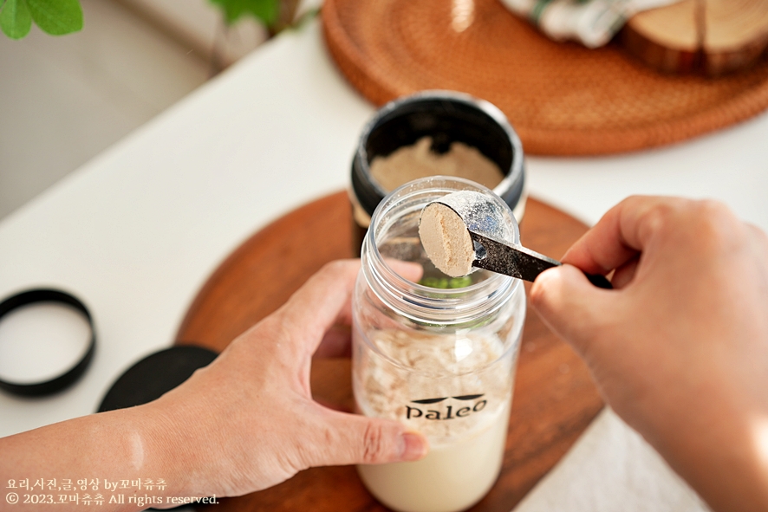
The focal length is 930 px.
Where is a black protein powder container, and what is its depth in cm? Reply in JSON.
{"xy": [443, 132], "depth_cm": 51.1}
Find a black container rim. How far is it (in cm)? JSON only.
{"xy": [444, 96], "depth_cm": 49.6}
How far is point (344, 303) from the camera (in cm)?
46.0
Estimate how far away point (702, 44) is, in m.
0.632
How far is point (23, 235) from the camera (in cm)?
58.0
